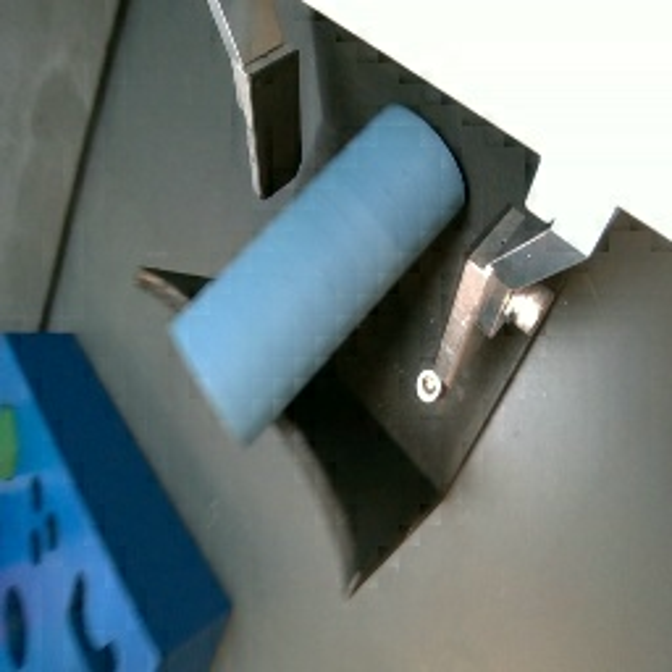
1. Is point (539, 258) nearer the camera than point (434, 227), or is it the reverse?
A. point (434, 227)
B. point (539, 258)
B. point (539, 258)
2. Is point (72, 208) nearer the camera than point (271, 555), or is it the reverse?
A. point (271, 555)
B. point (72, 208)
A. point (271, 555)
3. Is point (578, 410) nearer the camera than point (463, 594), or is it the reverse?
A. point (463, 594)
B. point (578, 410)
B. point (578, 410)
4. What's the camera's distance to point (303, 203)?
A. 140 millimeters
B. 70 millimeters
A. 140 millimeters
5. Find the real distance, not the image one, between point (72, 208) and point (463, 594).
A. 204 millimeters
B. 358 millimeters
B. 358 millimeters
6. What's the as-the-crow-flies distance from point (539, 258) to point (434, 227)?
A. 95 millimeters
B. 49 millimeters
B. 49 millimeters
